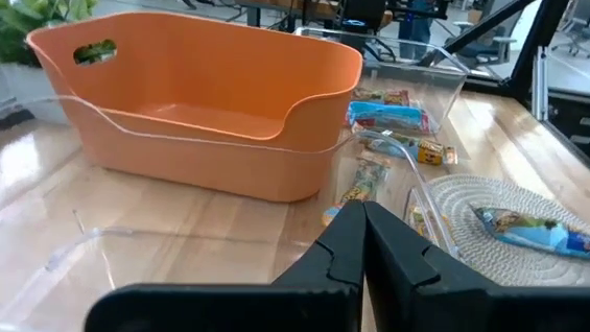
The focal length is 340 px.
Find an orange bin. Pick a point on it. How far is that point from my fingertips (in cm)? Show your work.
Where the fingertips would meet: pixel (368, 219), depth ≈ 11.0 cm
Orange bin: pixel (198, 104), depth ≈ 45.6 cm
Forward = object depth − fingertip depth = 45.6 − 11.0 = 34.6 cm
Right of the fingertips ≈ -19.7 cm
Down from the fingertips ≈ -9.4 cm
Total distance = √(forward² + right² + down²) = √(34.6² + (-19.7)² + (-9.4)²) = 40.9 cm
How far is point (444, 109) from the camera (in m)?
0.474
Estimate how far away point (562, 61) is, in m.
3.612
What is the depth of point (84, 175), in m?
0.311
